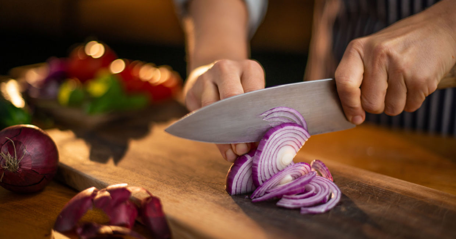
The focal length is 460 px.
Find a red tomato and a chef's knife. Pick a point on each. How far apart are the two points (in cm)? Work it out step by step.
Red tomato: at (89, 60), depth ≈ 81.2 cm
Chef's knife: at (255, 103), depth ≈ 45.8 cm
Offset across the image ≈ 28.4 cm
Depth offset = 81.2 - 45.8 = 35.4 cm
Straight-line distance = √(offset across the image² + depth offset²) = √(28.4² + 35.4²) = 45.4 cm
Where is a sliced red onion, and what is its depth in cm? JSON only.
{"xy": [277, 150], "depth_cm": 44.4}
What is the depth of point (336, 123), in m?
0.502
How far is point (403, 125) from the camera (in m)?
0.693
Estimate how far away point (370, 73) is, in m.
0.462
